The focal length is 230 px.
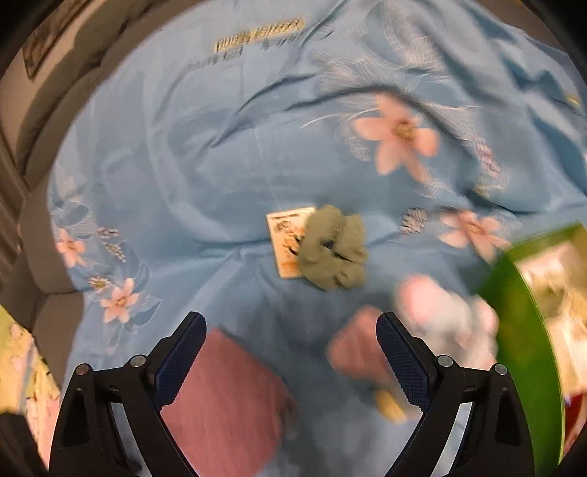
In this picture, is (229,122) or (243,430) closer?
(243,430)

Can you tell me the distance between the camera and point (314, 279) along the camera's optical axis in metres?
0.225

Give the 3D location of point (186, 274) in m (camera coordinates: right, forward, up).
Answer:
(-0.161, 0.318, -0.036)

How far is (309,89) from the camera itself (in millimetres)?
179

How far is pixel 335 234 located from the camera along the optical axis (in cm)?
21.8

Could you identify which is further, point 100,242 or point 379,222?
point 100,242

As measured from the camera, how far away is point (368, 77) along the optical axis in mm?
155

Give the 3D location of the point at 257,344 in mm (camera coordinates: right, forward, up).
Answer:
(-35, 211, -94)

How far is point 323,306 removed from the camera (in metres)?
0.221

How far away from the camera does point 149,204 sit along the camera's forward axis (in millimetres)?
259

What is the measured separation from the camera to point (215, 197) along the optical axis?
0.820ft

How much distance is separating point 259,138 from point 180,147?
9.0 cm

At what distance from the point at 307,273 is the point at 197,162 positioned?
0.574 ft

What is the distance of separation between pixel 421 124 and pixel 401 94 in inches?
1.40

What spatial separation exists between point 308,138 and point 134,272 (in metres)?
0.375

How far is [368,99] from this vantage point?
6.61 inches

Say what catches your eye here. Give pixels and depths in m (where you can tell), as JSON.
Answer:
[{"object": "box", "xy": [286, 239], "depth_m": 0.237}, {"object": "green tray", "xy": [521, 330]}, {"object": "pink cloth", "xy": [228, 404], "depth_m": 0.165}, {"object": "plush", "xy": [440, 323], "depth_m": 0.114}]

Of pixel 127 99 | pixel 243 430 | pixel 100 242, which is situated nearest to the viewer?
pixel 243 430
